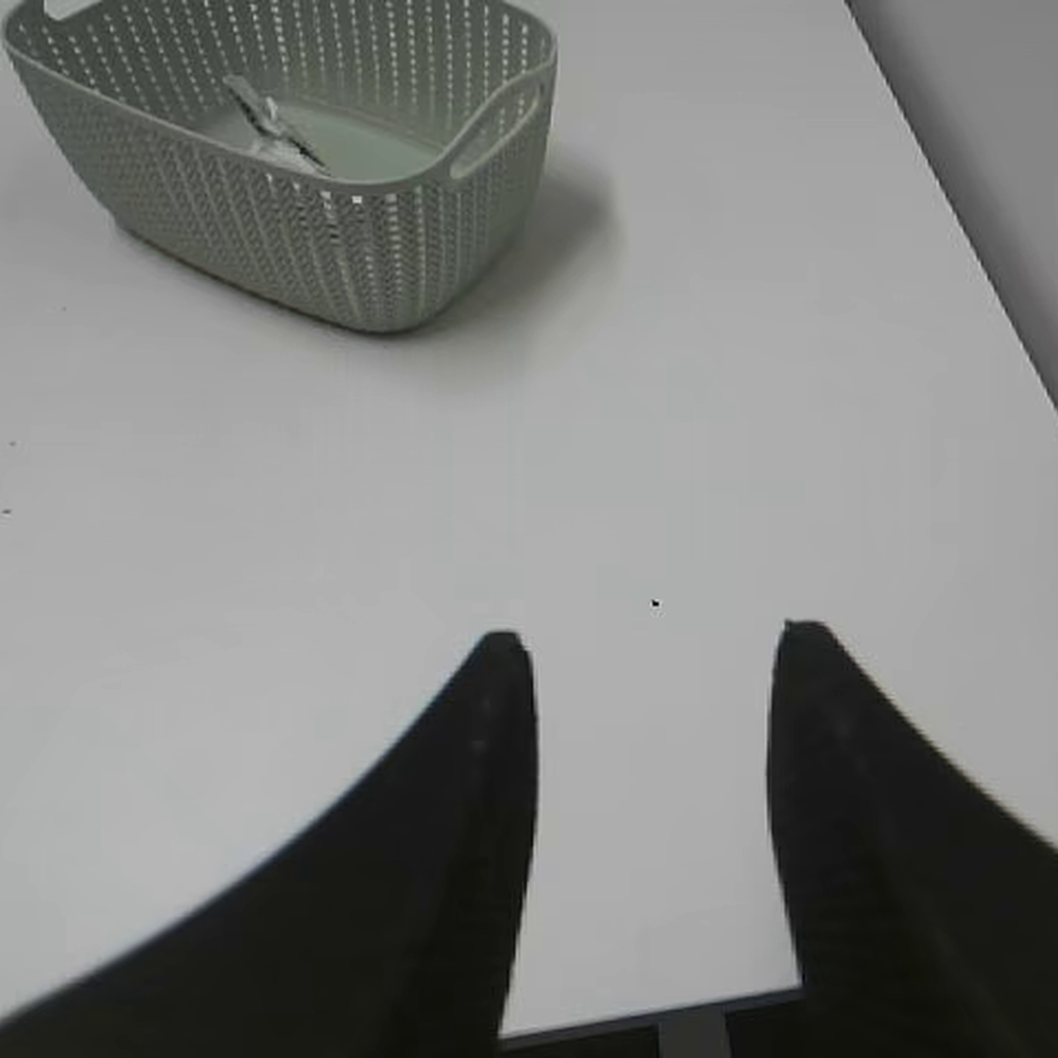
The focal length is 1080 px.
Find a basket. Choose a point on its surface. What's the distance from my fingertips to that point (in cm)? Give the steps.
Where the fingertips would meet: at (660, 716), depth ≈ 12.1 cm
Basket: at (316, 210), depth ≈ 40.1 cm
Ahead = object depth - fingertip depth = 40.1 - 12.1 = 28.0 cm
Right of the fingertips ≈ -13.0 cm
Down from the fingertips ≈ -12.8 cm
Straight-line distance = sqrt(ahead^2 + right^2 + down^2) = sqrt(28.0^2 + (-13.0)^2 + (-12.8)^2) = 33.4 cm
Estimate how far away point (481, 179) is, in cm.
43.1
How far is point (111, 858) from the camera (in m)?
0.328
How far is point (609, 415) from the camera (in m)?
0.451
